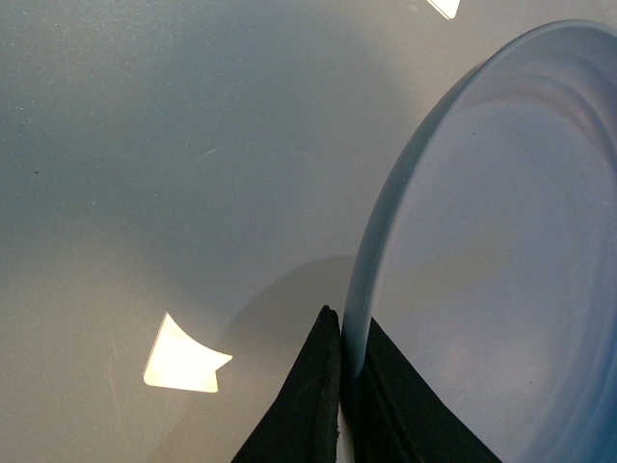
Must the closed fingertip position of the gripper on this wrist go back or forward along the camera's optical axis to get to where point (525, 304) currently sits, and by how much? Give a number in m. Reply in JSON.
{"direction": "forward", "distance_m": 0.058}

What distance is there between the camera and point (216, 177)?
0.645ft

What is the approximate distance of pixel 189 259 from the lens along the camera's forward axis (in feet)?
0.63

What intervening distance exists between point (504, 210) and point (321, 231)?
107 mm

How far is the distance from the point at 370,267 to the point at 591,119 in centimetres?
13.7

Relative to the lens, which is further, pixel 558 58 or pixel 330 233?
pixel 330 233

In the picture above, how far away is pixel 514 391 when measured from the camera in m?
0.16

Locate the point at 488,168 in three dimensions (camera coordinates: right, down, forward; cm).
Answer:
(6.5, -2.5, 13.7)

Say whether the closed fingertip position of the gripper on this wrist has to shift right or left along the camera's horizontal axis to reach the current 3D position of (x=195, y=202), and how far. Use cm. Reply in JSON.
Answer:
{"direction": "left", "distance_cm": 6.5}

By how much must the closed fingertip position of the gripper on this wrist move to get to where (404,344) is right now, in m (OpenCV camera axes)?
(0.023, 0.014, 0.023)

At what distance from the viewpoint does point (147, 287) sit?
0.600 feet

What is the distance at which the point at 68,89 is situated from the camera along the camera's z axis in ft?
0.54

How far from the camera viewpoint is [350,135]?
238 mm

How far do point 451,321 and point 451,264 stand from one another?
0.80 inches

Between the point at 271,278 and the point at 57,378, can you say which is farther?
the point at 271,278

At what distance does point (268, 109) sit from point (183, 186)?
2.51 inches

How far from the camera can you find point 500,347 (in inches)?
6.01

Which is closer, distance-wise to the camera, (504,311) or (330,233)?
(504,311)

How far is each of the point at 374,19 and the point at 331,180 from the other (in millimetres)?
110

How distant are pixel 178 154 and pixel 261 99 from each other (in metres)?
0.06

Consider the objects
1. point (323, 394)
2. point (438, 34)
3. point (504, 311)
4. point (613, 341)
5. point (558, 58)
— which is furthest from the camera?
point (438, 34)

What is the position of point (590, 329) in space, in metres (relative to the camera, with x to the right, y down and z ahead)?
(0.138, 0.045, 0.186)

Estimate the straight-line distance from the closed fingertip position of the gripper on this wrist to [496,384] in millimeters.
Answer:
94

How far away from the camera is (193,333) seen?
193mm

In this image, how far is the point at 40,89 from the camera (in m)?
0.16

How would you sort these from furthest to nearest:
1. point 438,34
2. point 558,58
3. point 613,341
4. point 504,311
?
point 438,34, point 613,341, point 504,311, point 558,58

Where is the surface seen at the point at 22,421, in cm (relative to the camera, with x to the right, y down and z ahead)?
(-11.8, 7.6, 15.7)
